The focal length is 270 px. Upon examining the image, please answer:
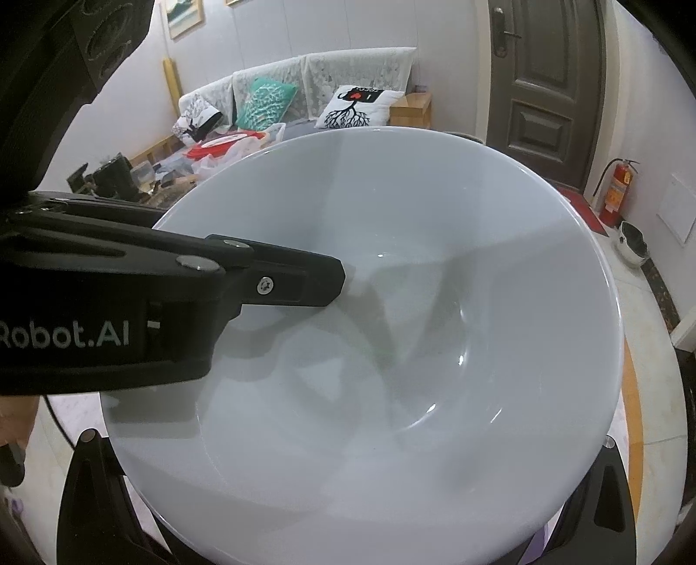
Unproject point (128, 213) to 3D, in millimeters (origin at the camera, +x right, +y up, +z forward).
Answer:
(-83, 31, 73)

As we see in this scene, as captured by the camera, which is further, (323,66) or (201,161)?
(323,66)

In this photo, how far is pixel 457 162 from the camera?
0.250 ft

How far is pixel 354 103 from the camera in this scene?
1.122 metres

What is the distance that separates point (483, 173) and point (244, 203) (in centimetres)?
8.2

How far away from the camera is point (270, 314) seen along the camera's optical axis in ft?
0.336

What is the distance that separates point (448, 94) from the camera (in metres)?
1.162

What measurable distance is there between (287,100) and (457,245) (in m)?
1.685

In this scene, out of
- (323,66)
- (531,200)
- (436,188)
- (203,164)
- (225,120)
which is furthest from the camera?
(225,120)

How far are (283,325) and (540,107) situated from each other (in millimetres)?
2094

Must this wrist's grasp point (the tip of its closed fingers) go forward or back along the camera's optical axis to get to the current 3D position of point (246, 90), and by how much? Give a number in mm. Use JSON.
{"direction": "forward", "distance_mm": 1174}

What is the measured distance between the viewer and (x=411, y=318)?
0.103 m

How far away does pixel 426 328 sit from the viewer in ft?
0.331

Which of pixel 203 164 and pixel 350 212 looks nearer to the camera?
pixel 350 212

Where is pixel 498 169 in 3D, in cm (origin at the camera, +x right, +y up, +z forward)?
(4.8, 4.0, 6.8)

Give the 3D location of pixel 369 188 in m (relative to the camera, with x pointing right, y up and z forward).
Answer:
(0.009, 0.040, 0.095)

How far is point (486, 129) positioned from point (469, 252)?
1.742m

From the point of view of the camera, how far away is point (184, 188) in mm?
503

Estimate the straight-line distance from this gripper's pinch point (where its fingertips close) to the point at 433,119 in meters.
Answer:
1.717

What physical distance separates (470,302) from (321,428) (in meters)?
0.074

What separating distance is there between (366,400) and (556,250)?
0.084 metres

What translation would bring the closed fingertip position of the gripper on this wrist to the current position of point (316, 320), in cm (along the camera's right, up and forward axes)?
(-1.3, 2.7, -2.4)

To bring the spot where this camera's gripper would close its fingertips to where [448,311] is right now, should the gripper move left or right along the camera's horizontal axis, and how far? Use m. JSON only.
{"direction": "right", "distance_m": 0.038}

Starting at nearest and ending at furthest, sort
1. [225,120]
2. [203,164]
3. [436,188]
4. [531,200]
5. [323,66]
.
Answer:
1. [531,200]
2. [436,188]
3. [203,164]
4. [323,66]
5. [225,120]

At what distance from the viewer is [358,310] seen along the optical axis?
0.105m

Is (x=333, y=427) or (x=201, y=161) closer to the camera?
(x=333, y=427)

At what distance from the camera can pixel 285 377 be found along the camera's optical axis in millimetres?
98
